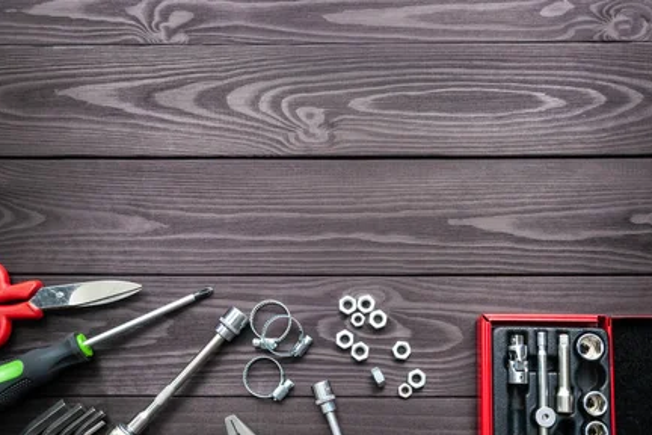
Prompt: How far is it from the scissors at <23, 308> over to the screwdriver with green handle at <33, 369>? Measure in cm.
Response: 5.0 centimeters.

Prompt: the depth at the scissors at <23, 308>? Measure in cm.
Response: 69.8 centimeters.

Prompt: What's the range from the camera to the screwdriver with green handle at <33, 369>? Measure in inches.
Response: 26.5 inches.

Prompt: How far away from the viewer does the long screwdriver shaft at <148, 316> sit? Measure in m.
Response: 0.698 meters.

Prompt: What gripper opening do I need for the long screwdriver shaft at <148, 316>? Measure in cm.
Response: 0.6 centimeters.

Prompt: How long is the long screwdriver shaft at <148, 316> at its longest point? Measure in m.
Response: 0.099 meters.

